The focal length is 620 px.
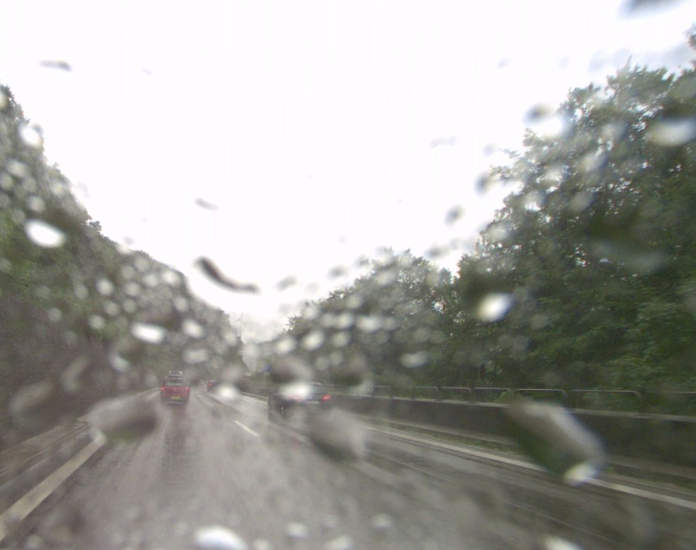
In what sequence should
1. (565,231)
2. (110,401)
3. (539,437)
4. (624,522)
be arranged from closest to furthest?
(624,522) < (539,437) < (110,401) < (565,231)

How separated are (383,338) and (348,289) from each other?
10.00m

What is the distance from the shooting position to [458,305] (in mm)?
48072

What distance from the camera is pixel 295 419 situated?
68.5 feet

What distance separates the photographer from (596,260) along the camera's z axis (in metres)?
38.6

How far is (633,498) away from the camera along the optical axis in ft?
28.2

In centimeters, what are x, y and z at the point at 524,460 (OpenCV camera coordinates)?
(299, 332, 1194)

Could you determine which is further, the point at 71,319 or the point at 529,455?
the point at 71,319

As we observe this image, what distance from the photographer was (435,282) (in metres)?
66.1

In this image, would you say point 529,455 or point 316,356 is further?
point 316,356

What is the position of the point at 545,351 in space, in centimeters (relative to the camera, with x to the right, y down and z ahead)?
(920, 401, 3417)

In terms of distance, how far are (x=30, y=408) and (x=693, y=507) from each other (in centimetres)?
1213

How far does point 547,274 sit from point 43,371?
2871 centimetres

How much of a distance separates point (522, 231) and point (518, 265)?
6.74ft

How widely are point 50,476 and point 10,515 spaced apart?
2697 mm

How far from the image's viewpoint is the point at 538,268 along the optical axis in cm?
4344

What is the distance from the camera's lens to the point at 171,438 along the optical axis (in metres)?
32.7

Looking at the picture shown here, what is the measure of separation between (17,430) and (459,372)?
3988 cm

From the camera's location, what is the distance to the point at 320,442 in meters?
21.3

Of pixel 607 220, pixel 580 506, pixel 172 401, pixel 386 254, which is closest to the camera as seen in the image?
pixel 580 506

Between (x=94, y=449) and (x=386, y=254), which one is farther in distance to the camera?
(x=386, y=254)

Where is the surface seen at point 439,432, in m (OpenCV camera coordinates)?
(2.27, 4.14, 17.20)

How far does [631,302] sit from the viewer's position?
3221cm
